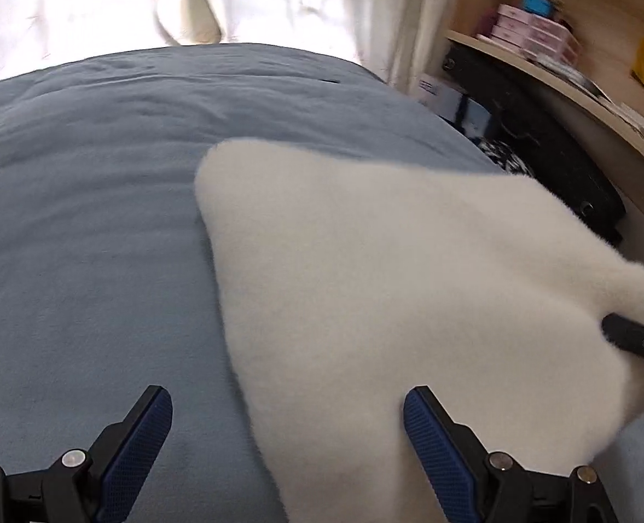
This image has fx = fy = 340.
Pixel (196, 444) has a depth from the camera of 0.156 meters.
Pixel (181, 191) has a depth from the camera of 0.315 meters.
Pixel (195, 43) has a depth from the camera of 0.892 meters.
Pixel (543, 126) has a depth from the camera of 0.752 meters.
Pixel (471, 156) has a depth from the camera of 0.600 meters.
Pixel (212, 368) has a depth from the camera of 0.193 meters.
